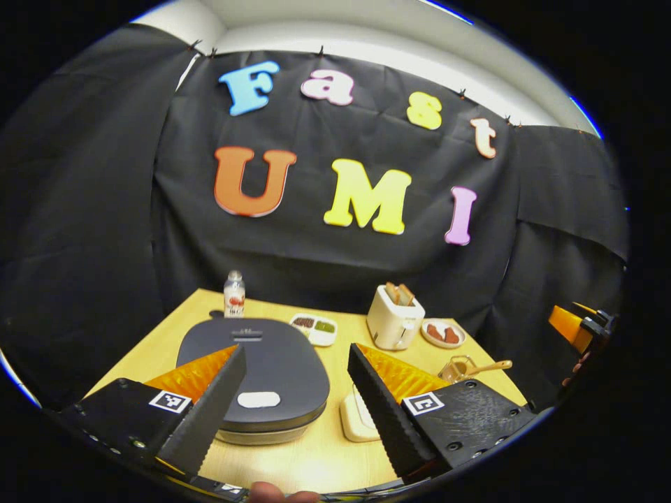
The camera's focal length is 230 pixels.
The camera sees pixel x=367, y=353 at a depth of 5.1 inches.
Of the two, pixel x=402, y=321 and pixel x=191, y=407, the farther is pixel x=402, y=321.
In the depth comparison of pixel x=484, y=270 and pixel x=263, y=162, the closer one is pixel x=263, y=162.
